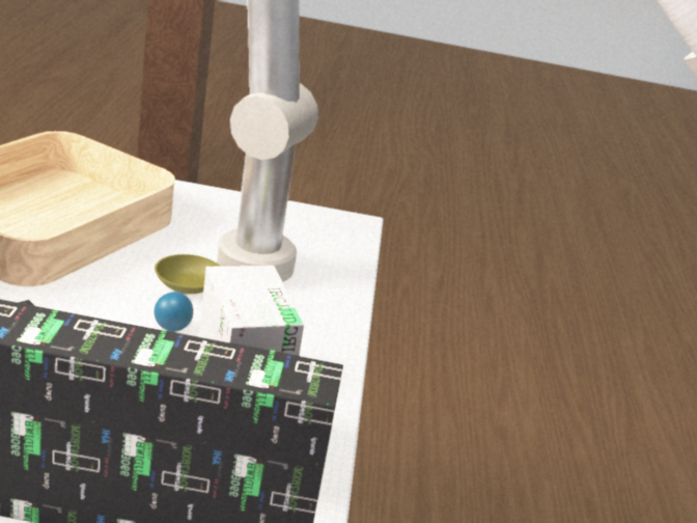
Depth of the spot at x=167, y=122 from the viewer?
[1] 610.1 cm
[2] 291.6 cm
[3] 1276.6 cm
[4] 139.4 cm
[2] 291.6 cm
Determine the distance from the spot at x=195, y=56 to the bowl at pixel x=184, y=272.
[1] 96.2 cm
[2] 175.5 cm
[2] 175.5 cm
Is the ball at pixel x=173, y=311 farther from the camera than the box at pixel x=120, y=420, or is it the other way around?
[1] the box
[2] the ball
[2] the ball
